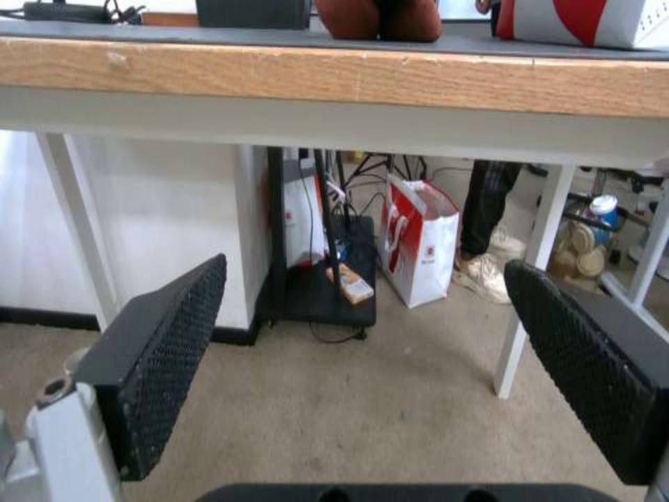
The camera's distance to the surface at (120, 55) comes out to 219 millimeters.
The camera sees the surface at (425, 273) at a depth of 1336 millimeters.
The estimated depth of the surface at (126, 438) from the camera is 67 millimeters.
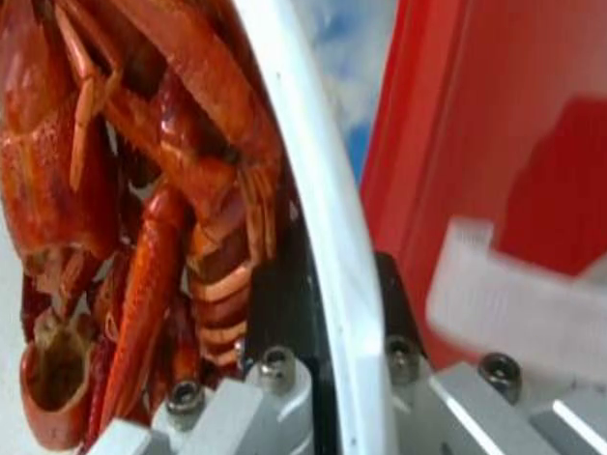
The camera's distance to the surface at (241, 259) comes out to 122 millimeters.
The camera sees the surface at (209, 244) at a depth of 120 millimeters.
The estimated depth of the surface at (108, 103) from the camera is 114 millimeters.
